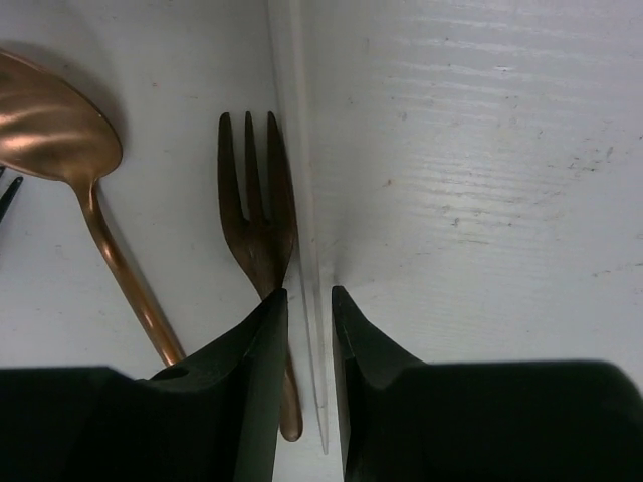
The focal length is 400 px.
Need depth of pixel (602, 18) from the camera.
a: 5.0 centimetres
b: 19.2 centimetres
c: 9.8 centimetres
c
Tell me the depth offset from pixel (219, 65) to pixel (478, 306).
a: 15.3 centimetres
b: 8.4 centimetres
c: 27.9 centimetres
d: 4.6 centimetres
d
Quick one: depth of pixel (326, 208)?
a: 7.4 centimetres
b: 13.5 centimetres
b
